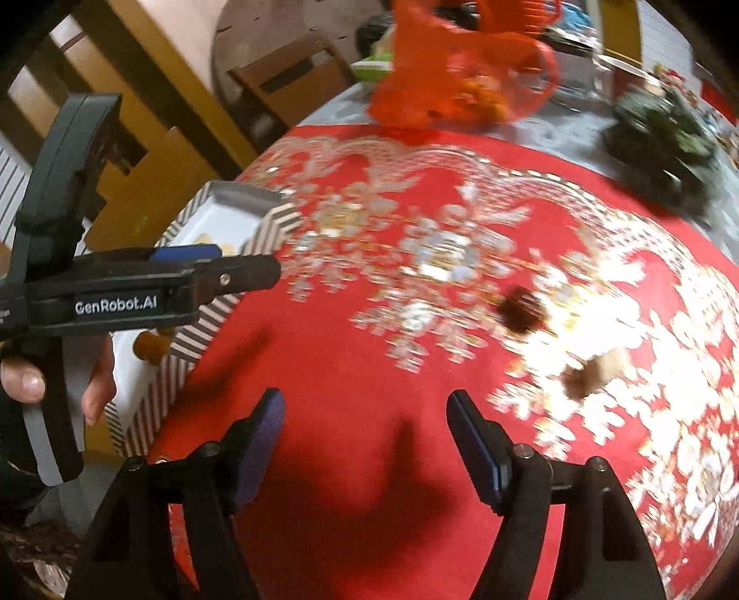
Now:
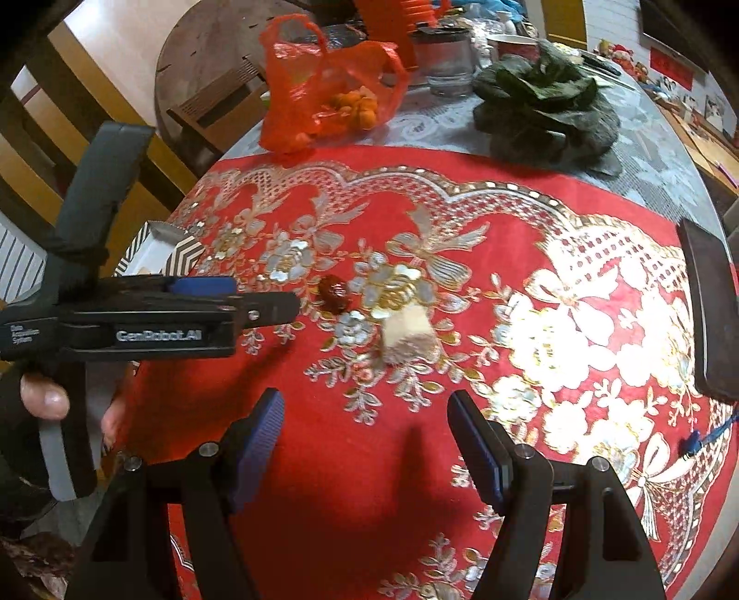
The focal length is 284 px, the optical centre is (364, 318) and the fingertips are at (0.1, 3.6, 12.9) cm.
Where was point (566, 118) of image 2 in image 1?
[697, 172]
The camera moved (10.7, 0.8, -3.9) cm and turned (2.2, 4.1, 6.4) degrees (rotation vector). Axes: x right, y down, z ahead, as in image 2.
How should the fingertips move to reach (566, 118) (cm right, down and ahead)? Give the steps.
Match in image 1: (697, 172)
Lens distortion: too large to triangulate
Depth ≈ 14.3 cm
Right of the camera ≈ 16.6 cm
Down from the camera ≈ -16.5 cm
From the fingertips = (right, down, depth) − fingertips = (16.6, -16.5, 14.3) − (0.1, 3.6, 12.9) = (16.5, -20.1, 1.4) cm
Between the fingers? no
